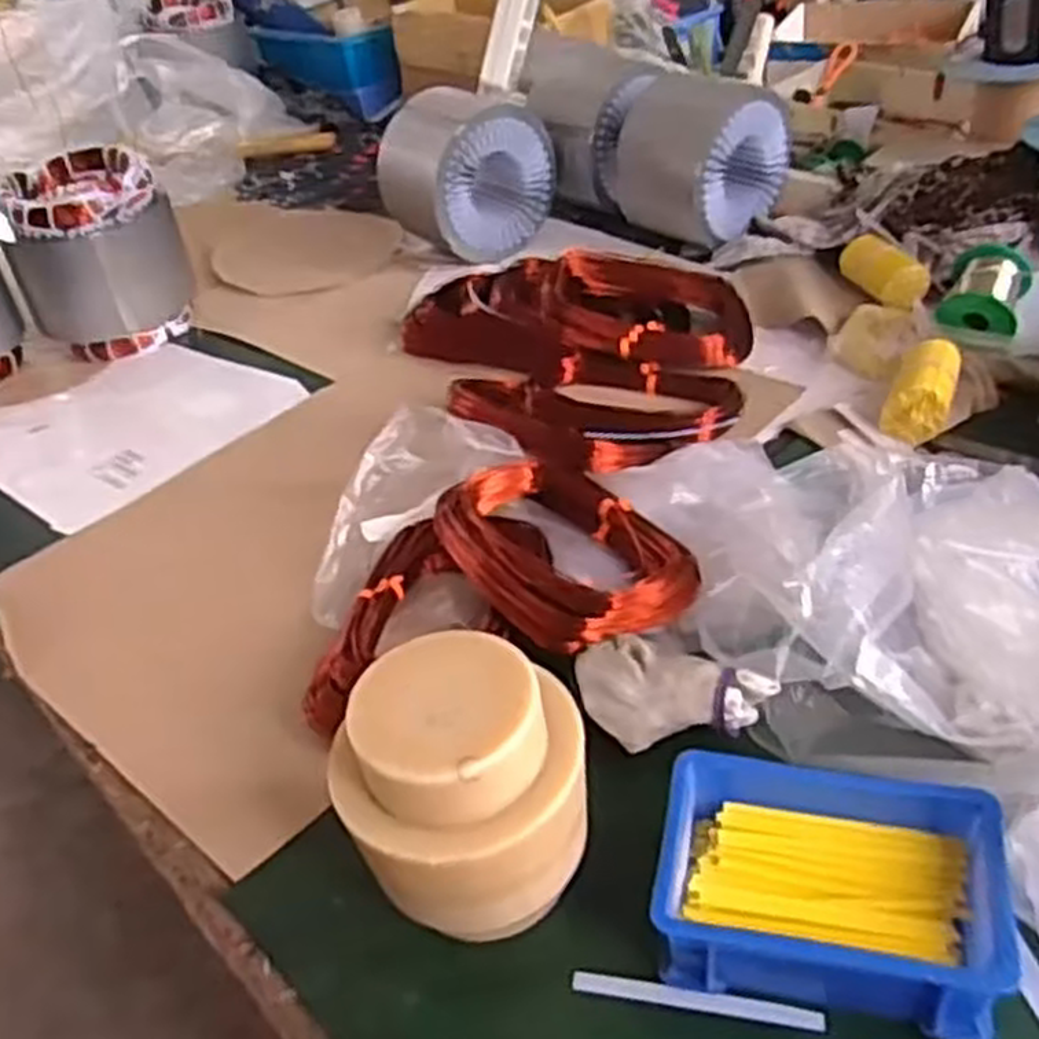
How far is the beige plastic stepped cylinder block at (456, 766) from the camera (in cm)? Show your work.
Edge pixels: (460, 629), (460, 941)
Actual size ≈ 14.1 cm
Apparent size = 941 − 629 = 312 px
Focal length ≈ 1040 px
Distance = focal length × actual size / apparent size = 1040 × 14.1 / 312 = 47.0 cm
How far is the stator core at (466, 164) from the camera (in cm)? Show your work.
Edge pixels: (377, 175), (555, 175)
Actual size ≈ 18.7 cm
Apparent size = 555 − 377 = 178 px
Distance = focal length × actual size / apparent size = 1040 × 18.7 / 178 = 109.3 cm
